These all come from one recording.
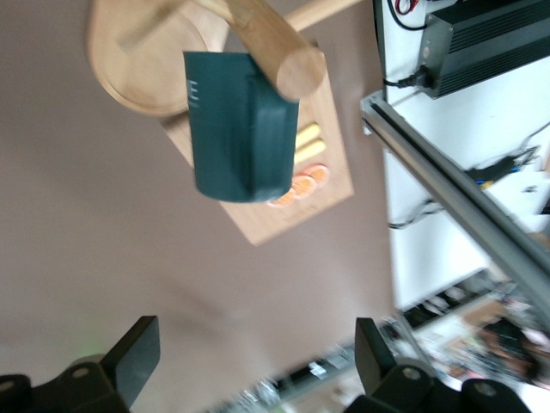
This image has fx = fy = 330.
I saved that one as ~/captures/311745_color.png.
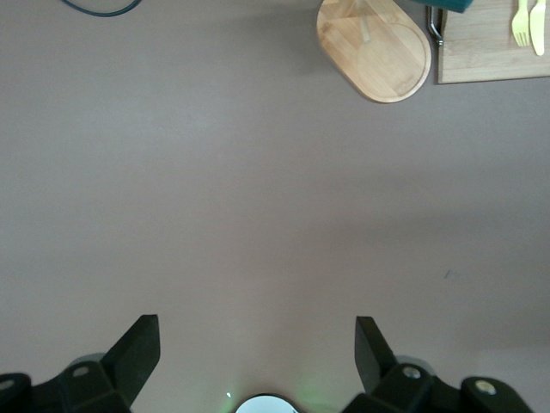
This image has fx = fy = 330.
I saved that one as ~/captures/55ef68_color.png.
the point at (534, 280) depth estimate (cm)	65.5
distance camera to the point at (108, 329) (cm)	69.0
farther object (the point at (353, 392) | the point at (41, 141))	point at (353, 392)
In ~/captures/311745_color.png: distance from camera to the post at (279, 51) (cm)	14.3
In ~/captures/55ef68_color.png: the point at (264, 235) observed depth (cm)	64.4
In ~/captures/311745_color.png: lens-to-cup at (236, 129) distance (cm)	18.6
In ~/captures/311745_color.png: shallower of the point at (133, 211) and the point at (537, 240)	point at (537, 240)
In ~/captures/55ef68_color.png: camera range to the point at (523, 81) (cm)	58.0
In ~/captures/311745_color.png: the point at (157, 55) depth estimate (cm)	38.0
